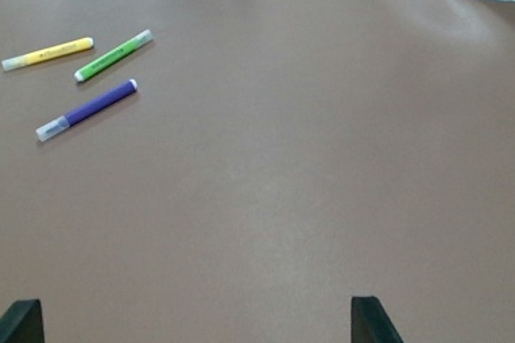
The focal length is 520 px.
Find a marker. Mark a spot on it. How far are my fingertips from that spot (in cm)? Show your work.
Where the fingertips would meet: at (198, 305), depth ≈ 16.4 cm
Marker: at (74, 116), depth ≈ 60.5 cm
Ahead = object depth − fingertip depth = 60.5 − 16.4 = 44.1 cm
Right of the fingertips ≈ -17.2 cm
Down from the fingertips ≈ -5.8 cm
Distance = √(ahead² + right² + down²) = √(44.1² + (-17.2)² + (-5.8)²) = 47.7 cm
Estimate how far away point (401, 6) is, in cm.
71.9
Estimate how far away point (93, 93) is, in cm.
65.7
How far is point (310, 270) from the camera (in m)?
0.390
